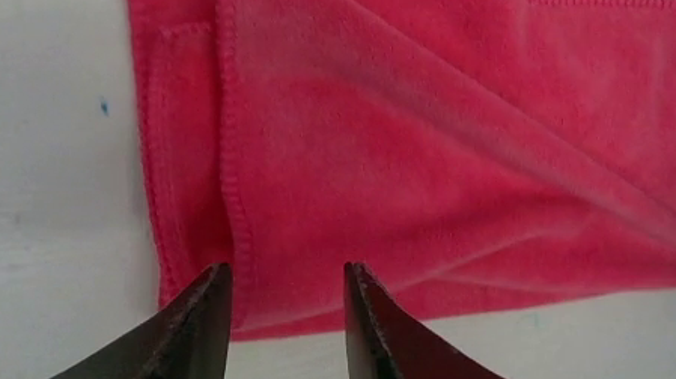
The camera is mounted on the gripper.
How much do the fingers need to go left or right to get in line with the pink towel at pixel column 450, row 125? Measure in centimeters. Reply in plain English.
Measured left/right from the fingertips, the pink towel at pixel column 450, row 125 sits 5.7 centimeters right.
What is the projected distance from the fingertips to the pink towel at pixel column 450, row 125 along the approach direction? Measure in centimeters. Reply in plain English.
The forward offset of the pink towel at pixel column 450, row 125 from the gripper's fingertips along the approach axis is 7.8 centimeters.
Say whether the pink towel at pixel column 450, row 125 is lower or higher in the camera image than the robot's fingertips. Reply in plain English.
In the camera image, the pink towel at pixel column 450, row 125 appears higher than the robot's fingertips.
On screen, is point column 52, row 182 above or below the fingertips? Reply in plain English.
Point column 52, row 182 appears above the fingertips in the image.
